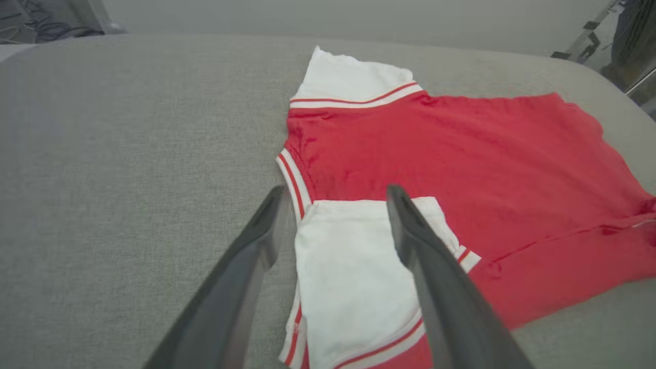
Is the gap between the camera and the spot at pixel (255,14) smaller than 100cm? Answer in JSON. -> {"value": true}
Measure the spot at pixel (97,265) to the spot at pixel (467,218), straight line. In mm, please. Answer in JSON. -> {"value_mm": 301}
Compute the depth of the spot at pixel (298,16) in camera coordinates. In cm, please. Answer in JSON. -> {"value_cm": 56.4}
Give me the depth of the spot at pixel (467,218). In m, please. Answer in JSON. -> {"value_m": 0.229}
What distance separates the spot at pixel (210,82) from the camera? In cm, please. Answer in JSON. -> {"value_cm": 28.7}
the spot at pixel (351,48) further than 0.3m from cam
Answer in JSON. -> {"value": true}
